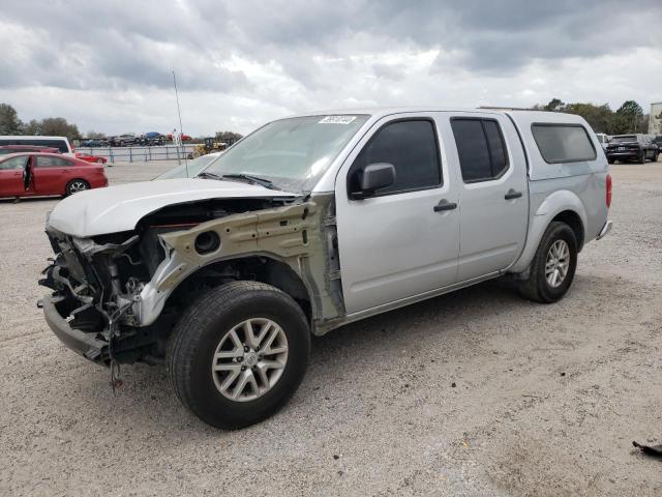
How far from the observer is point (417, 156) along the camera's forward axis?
3.92 metres

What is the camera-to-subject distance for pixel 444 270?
13.5 ft

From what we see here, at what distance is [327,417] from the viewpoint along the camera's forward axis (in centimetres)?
321

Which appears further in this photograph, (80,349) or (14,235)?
(14,235)

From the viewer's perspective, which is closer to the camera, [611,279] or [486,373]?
[486,373]

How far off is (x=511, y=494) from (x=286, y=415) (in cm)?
136

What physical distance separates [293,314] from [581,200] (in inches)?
141

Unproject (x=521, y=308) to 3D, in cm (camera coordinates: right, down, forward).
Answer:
(185, 58, 511)

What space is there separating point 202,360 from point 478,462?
60.9 inches

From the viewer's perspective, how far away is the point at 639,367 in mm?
3785

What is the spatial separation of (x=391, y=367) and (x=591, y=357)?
1511 mm

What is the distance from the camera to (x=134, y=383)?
3.69 metres

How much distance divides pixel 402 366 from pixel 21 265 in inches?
217

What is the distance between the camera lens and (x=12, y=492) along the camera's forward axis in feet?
8.47

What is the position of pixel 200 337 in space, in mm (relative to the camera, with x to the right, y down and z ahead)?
(-696, 470, 2803)

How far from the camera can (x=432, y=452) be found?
2834 millimetres

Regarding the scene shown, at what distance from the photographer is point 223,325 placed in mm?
2871

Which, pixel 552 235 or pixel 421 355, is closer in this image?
pixel 421 355

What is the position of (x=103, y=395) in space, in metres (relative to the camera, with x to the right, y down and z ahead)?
(-1.52, 0.98, 3.54)

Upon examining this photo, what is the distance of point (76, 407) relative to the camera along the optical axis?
3.39 m

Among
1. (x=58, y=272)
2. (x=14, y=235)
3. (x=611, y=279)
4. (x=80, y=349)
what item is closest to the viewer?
(x=80, y=349)

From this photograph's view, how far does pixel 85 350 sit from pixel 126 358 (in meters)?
0.22

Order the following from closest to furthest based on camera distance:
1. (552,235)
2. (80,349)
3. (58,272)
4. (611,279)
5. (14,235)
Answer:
1. (80,349)
2. (58,272)
3. (552,235)
4. (611,279)
5. (14,235)
